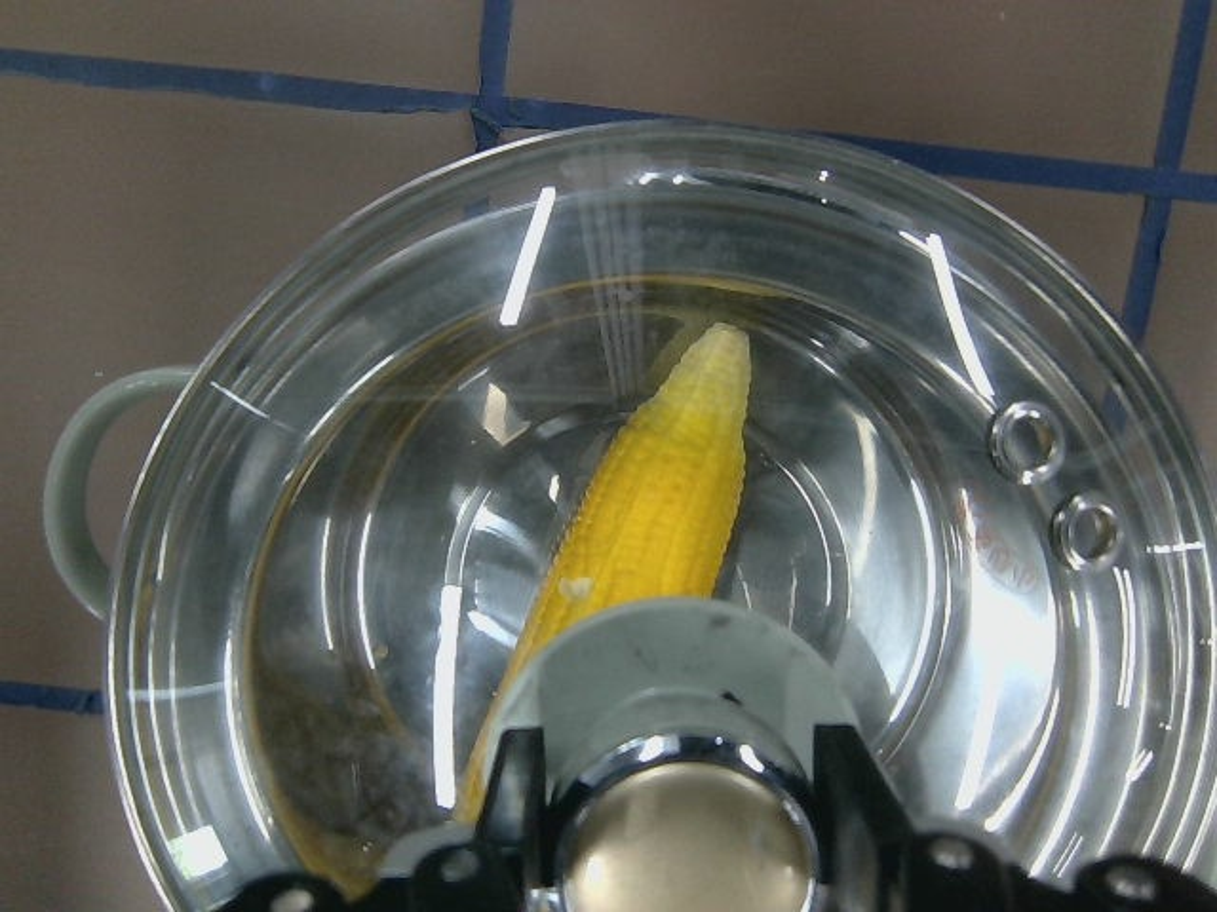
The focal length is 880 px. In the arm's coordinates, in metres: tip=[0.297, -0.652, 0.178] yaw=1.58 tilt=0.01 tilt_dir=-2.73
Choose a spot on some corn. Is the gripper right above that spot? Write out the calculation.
Corn: at (649, 532)
Going straight down, the gripper lands at: (677, 774)
Gap right in the image ≈ -0.002 m
Gap up in the image ≈ 0.028 m
Image right, in the arm's axes = (cos(yaw), sin(yaw)) = (cos(1.58), sin(1.58)) = (-0.009, 1.000)
Image up, in the arm's axes = (-sin(yaw), cos(yaw)) = (-1.000, -0.009)
Move = gap right × image right + gap up × image up = -0.002 × (-0.009, 1.000) + 0.028 × (-1.000, -0.009) = (-0.028, -0.002) m
New position = tip + move = (0.297, -0.652) + (-0.028, -0.002) = (0.269, -0.654) m
Distance to move = √((-0.028)² + (-0.002)²) = 0.028 m
Lined up (within 0.02 m)? 0.028 ≥ 0.02, so no
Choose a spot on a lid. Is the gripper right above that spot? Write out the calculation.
Lid: at (919, 546)
Going straight down, the gripper lands at: (677, 774)
Gap right in the image ≈ 0.084 m
Gap up in the image ≈ 0.015 m
Image right, in the arm's axes = (cos(yaw), sin(yaw)) = (cos(1.58), sin(1.58)) = (-0.009, 1.000)
Image up, in the arm's axes = (-sin(yaw), cos(yaw)) = (-1.000, -0.009)
Move = gap right × image right + gap up × image up = 0.084 × (-0.009, 1.000) + 0.015 × (-1.000, -0.009) = (-0.016, 0.084) m
New position = tip + move = (0.297, -0.652) + (-0.016, 0.084) = (0.281, -0.568) m
Distance to move = √((-0.016)² + 0.084²) = 0.086 m
Lined up (within 0.02 m)? 0.086 ≥ 0.02, so no
